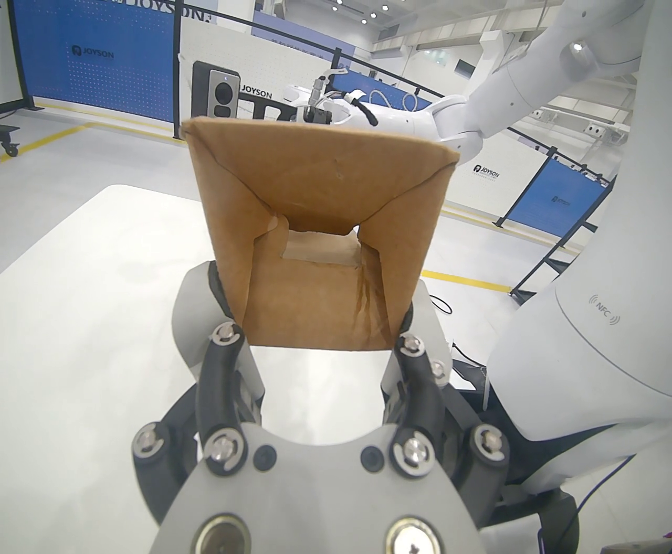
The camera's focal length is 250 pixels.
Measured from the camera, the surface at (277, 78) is two thousand three hundred fifteen millimetres away.
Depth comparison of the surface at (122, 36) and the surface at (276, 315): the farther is the surface at (122, 36).
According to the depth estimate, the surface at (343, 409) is three hundred thirty-five millimetres from the camera.
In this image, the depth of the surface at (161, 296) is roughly three hundred seventy-four millimetres.
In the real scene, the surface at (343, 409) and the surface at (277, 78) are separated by two thousand nine hundred twenty-five millimetres, point to point.
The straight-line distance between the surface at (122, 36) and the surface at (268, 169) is three thousand three hundred eighty-seven millimetres.
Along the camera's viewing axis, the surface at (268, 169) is eighty-three millimetres out.
